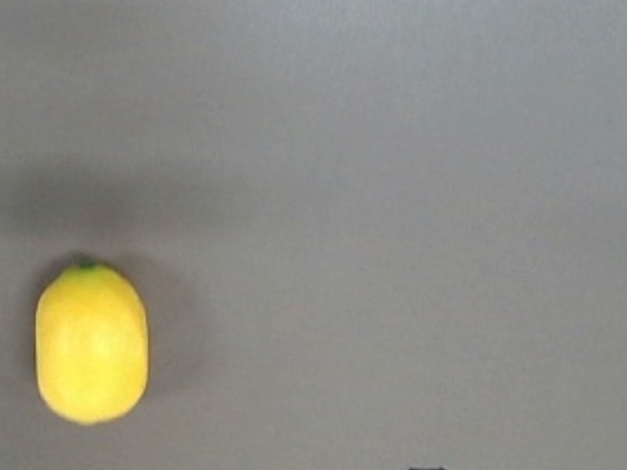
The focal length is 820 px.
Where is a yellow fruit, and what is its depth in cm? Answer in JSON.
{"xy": [91, 312], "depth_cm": 41.3}
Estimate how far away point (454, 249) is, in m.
0.464
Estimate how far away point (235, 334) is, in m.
0.478
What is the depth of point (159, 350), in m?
0.480
